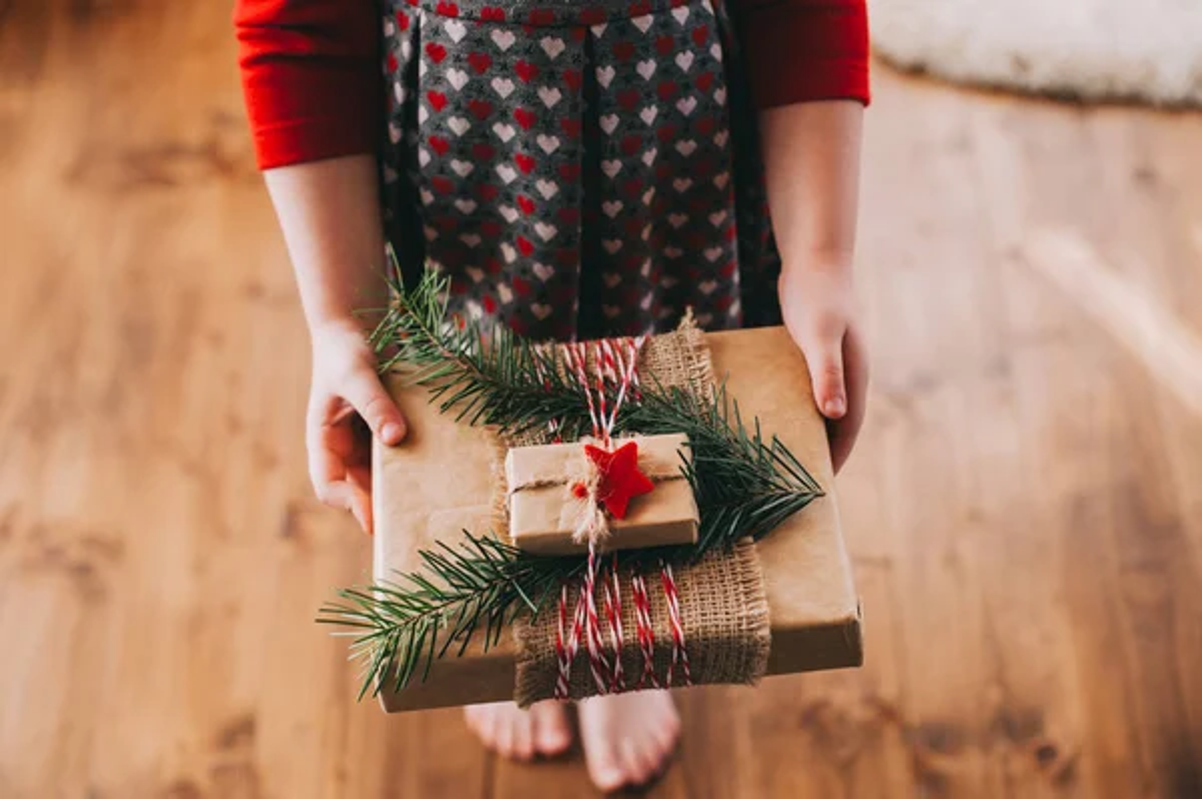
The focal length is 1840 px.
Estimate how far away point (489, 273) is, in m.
1.187
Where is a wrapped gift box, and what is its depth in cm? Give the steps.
Location: (465, 489)
Edge pixels: (377, 533), (838, 513)
Apparent span = sqrt((838 - 377)**2 + (533 - 513)**2) = 461 px
Real span ~ 23.9 cm
Depth = focal length * real span / apparent span = 1840 * 23.9 / 461 = 95.4 cm
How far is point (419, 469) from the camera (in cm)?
97.3
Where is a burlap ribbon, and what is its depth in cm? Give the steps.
Location: (698, 587)
Edge pixels: (658, 671), (686, 319)
Apparent span = sqrt((686 - 658)**2 + (671 - 319)**2) = 353 px
Real span ~ 17.7 cm
Depth = focal length * real span / apparent span = 1840 * 17.7 / 353 = 92.3 cm
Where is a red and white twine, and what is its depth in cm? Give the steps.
Location: (587, 617)
Edge pixels: (604, 341), (620, 689)
Apparent span = sqrt((620 - 604)**2 + (689 - 341)**2) = 348 px
Real span ~ 18.4 cm
Depth = focal length * real span / apparent span = 1840 * 18.4 / 348 = 97.3 cm
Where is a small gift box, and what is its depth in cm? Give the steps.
Location: (602, 495)
Edge pixels: (509, 499), (692, 491)
Apparent span = sqrt((692 - 509)**2 + (499 - 491)**2) = 183 px
Real span ~ 9.0 cm
Depth = focal length * real span / apparent span = 1840 * 9.0 / 183 = 90.5 cm
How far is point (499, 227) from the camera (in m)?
1.149
